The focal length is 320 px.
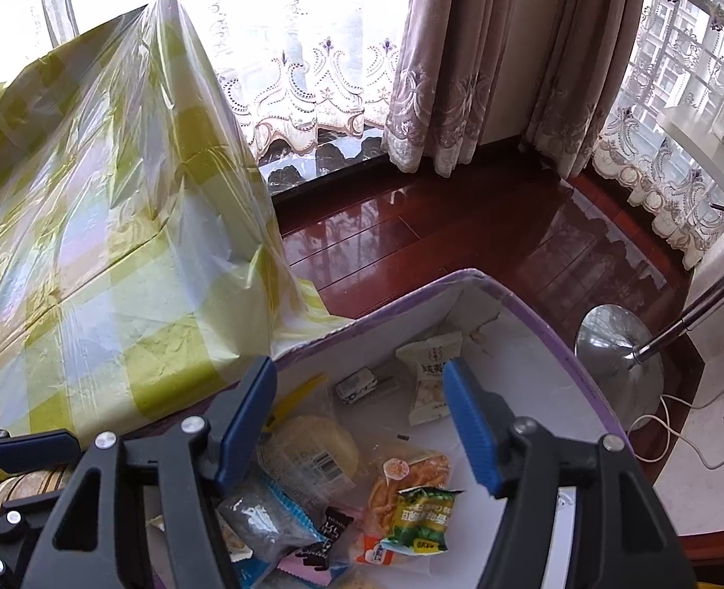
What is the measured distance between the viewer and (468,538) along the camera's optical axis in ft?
0.708

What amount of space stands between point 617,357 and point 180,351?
3.578ft

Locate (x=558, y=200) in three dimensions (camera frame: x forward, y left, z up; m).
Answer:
(1.270, -0.931, 0.431)

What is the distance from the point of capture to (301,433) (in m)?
0.215

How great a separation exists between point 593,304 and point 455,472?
3.616 ft

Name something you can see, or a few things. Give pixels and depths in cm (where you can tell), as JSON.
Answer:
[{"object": "orange snack bag", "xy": [409, 478], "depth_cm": 20.8}, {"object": "clear wrapper", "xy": [312, 451]}, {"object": "green pea packet", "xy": [422, 520], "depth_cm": 17.6}]

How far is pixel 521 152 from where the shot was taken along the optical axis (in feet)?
4.406

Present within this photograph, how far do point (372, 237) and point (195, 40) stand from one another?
87.0cm

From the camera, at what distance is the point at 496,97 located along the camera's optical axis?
97.1 centimetres

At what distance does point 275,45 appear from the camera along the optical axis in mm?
659

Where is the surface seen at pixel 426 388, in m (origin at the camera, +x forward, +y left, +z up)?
(0.273, -0.057, -0.083)

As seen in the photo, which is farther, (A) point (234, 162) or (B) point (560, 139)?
(B) point (560, 139)

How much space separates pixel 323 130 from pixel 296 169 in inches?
7.13

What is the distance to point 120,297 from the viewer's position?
0.175 meters

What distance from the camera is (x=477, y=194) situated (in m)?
1.188

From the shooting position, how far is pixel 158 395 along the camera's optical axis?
0.484 feet

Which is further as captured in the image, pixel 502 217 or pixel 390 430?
pixel 502 217

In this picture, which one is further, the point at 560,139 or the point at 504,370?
the point at 560,139
